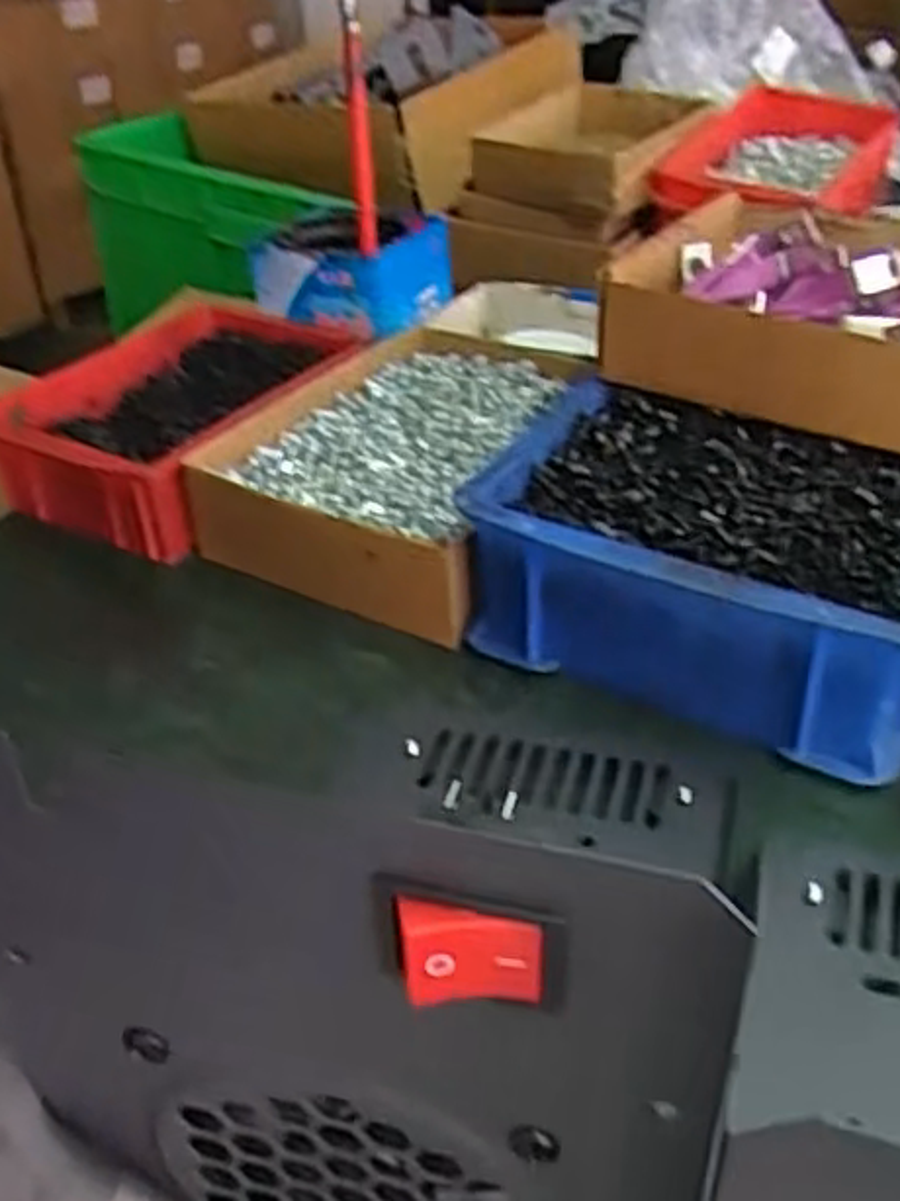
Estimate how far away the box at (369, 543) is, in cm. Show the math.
Edges: (185, 471), (469, 578)
Actual span ≈ 16.9 cm
Span in pixels = √((469 − 185)² + (578 − 471)²) = 303 px
Focal length ≈ 1130 px
Distance from the camera = focal length × actual span ÷ span in pixels = 1130 × 16.9 ÷ 303 = 63.0 cm
